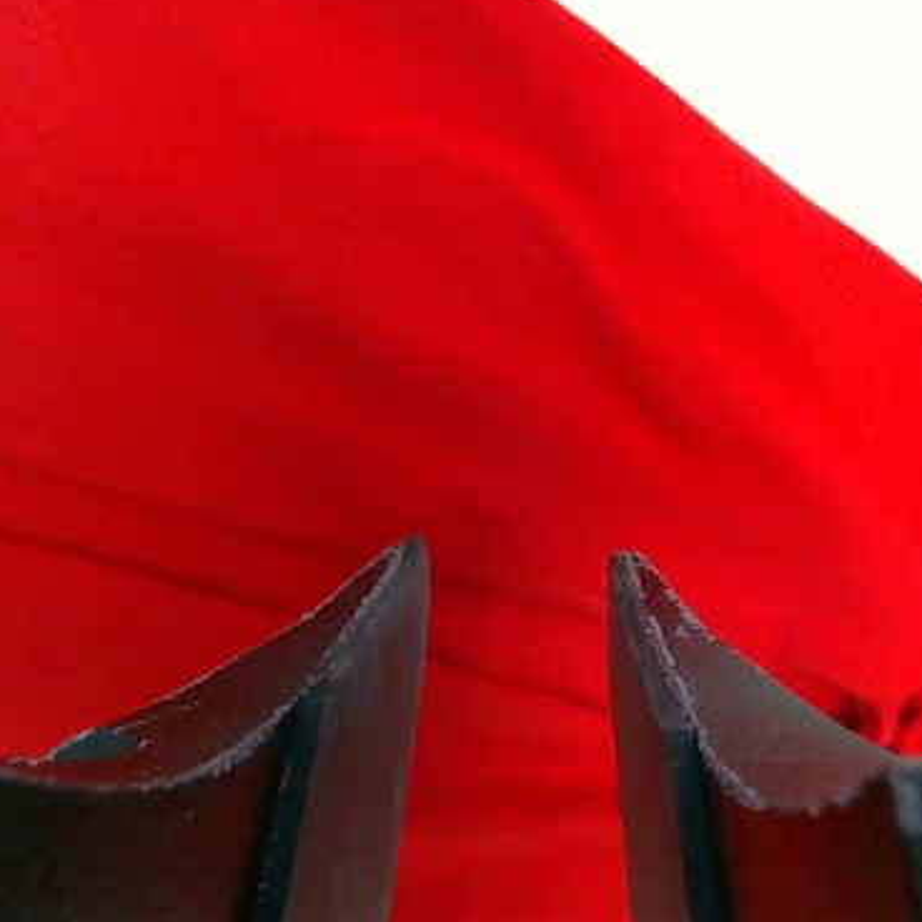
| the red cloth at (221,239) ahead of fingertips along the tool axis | 6 cm |
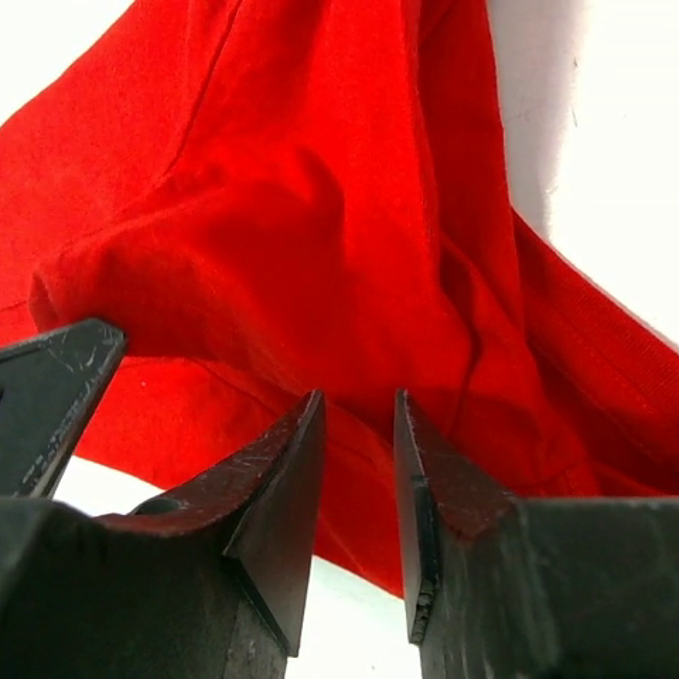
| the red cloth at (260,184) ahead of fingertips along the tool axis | 7 cm |
